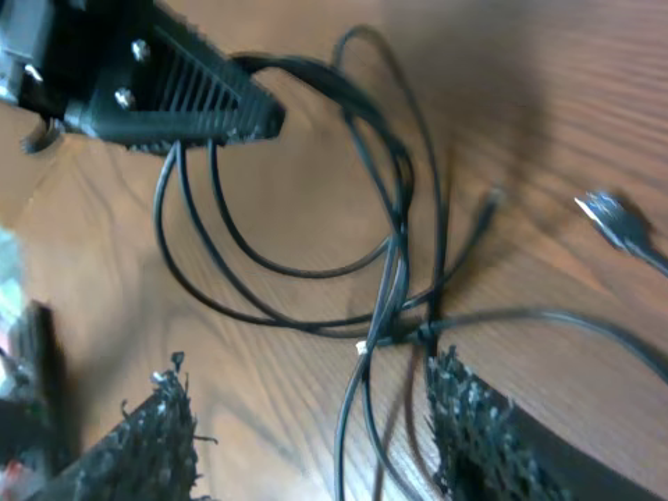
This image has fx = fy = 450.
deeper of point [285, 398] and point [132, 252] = Point [132, 252]
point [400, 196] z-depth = 30 centimetres
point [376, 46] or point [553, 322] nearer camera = Point [553, 322]
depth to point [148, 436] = 7 centimetres
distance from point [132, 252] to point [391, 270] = 34 centimetres
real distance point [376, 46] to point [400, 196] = 17 centimetres
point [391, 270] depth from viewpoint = 29 centimetres
